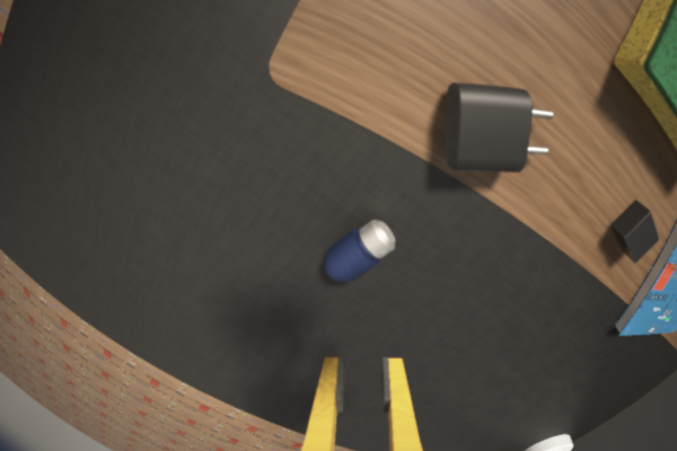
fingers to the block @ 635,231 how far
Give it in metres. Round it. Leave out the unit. 0.19
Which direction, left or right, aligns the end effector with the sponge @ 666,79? right
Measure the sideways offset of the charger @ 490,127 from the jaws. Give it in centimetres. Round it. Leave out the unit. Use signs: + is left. -5
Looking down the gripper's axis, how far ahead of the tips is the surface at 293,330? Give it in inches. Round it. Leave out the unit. 3
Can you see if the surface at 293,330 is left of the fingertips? Yep.
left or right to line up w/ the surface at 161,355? left
